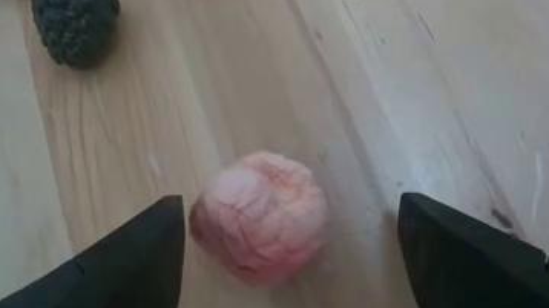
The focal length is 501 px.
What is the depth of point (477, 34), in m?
0.133
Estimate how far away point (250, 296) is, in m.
0.120
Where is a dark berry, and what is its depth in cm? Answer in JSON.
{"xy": [74, 14], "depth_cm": 13.0}
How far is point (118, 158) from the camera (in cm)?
13.4
